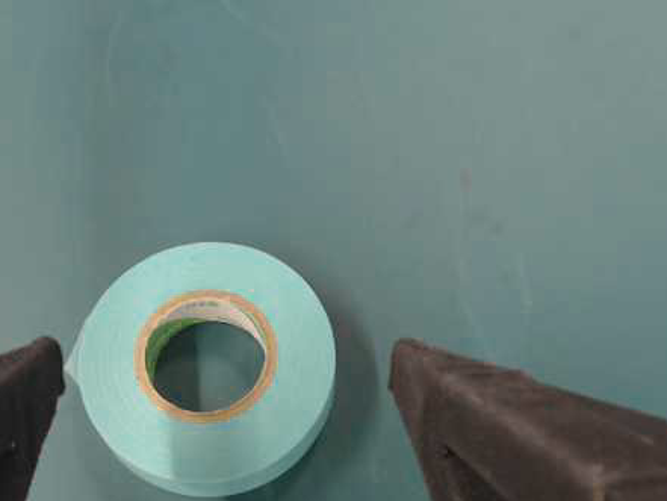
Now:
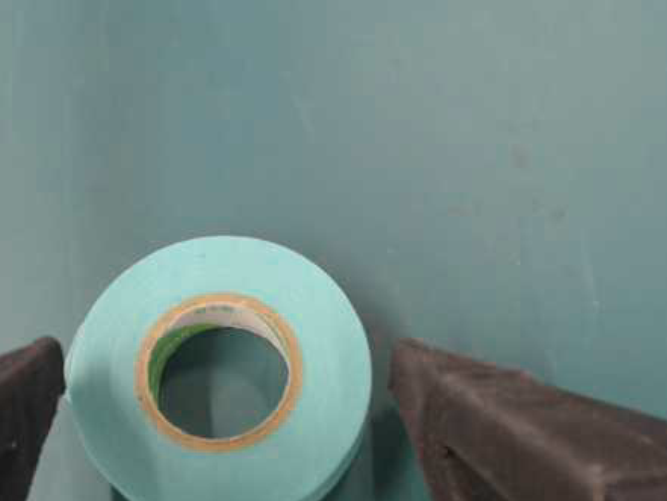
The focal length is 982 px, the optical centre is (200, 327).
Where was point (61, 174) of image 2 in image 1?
[70, 189]
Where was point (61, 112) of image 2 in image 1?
[70, 136]
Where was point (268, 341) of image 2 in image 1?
[248, 331]
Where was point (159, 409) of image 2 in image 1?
[154, 387]
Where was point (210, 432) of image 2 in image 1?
[198, 406]
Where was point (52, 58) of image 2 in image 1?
[62, 88]
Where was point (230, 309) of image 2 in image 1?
[216, 304]
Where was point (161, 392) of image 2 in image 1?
[156, 374]
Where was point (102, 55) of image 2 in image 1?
[106, 87]
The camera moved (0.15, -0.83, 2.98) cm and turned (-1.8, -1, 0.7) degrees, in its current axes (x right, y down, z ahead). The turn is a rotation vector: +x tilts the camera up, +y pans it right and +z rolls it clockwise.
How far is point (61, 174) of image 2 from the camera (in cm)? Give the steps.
In image 1: (70, 189)
Lens distortion: small
Without the rotation = (70, 189) rotated by (1.8, 1, -0.7) degrees = (85, 159)
Disparity in x = 85 - 61 = 24 px
Pixels from centre = 85 - 200 = -115 px
Depth = (focal length · move right - pixels from centre · move ahead) / disparity = (982 · 0.15 - (-115) · 2.98) / 24 = (147.3 - (-342.7)) / 24 = 490 / 24 = 20.4 cm
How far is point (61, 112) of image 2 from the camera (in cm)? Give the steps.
In image 1: (70, 136)
Lens distortion: small
Without the rotation = (70, 136) rotated by (1.8, 1, -0.7) degrees = (84, 106)
Disparity in x = 84 - 61 = 23 px
Pixels from centre = 84 - 200 = -116 px
Depth = (focal length · move right - pixels from centre · move ahead) / disparity = (982 · 0.15 - (-116) · 2.98) / 23 = (147.3 - (-345.68)) / 23 = 492.98 / 23 = 21.4 cm
